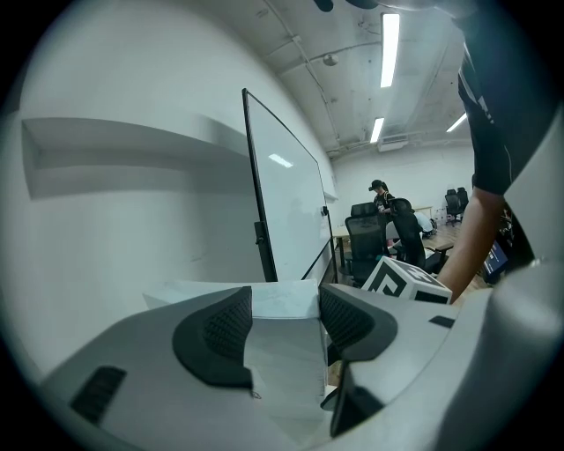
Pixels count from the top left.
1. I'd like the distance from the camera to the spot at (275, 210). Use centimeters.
49.2 centimeters
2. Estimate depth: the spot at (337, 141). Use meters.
3.099 meters
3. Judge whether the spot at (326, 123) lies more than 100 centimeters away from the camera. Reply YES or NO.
YES
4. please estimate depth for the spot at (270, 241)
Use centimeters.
43.8 centimeters
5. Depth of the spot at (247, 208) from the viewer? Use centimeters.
78.6 centimeters
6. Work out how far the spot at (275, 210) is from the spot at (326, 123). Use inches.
119.6 inches
